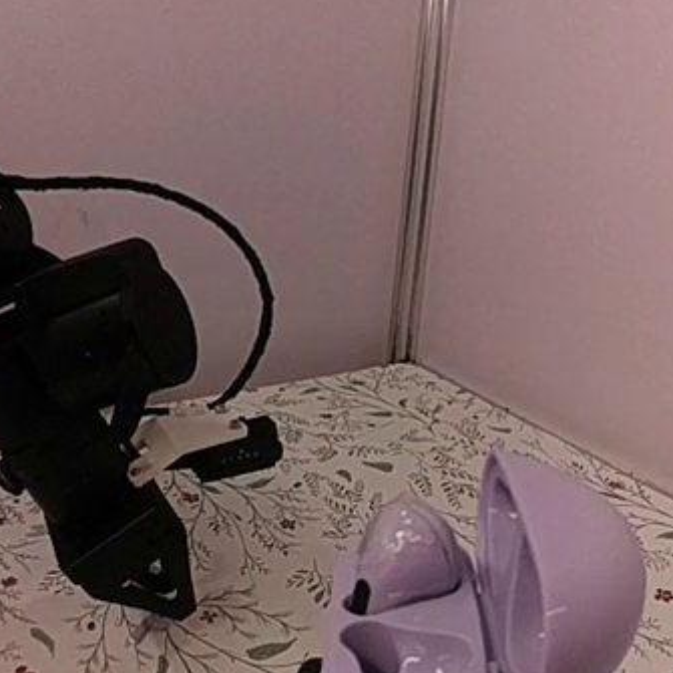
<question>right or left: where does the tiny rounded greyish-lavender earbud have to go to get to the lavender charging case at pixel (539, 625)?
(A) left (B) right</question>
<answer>B</answer>
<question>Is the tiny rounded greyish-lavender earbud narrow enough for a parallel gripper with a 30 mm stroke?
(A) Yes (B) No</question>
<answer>A</answer>
